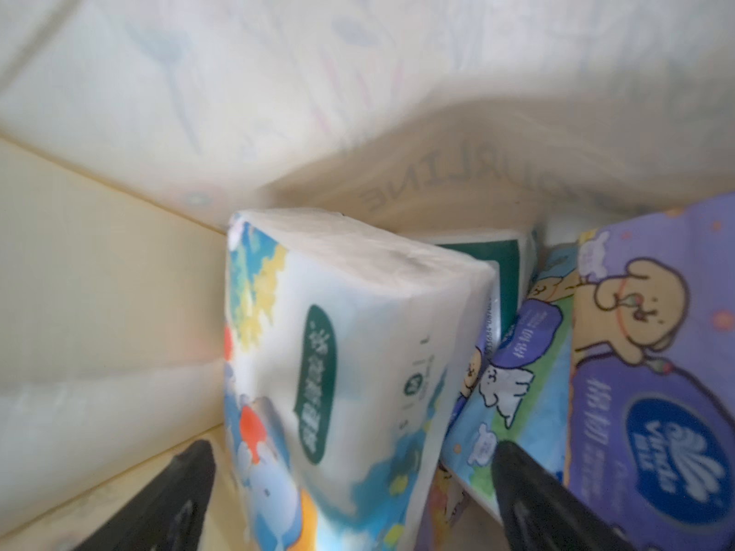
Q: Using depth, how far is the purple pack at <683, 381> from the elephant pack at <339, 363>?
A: 0.088 metres
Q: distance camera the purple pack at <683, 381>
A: 0.084 metres
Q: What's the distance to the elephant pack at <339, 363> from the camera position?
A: 0.078 metres
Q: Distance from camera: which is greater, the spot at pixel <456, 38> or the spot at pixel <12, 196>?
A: the spot at pixel <456, 38>
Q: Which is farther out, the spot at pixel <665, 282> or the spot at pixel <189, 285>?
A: the spot at pixel <189, 285>
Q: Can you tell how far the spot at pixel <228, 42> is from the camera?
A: 0.088 metres
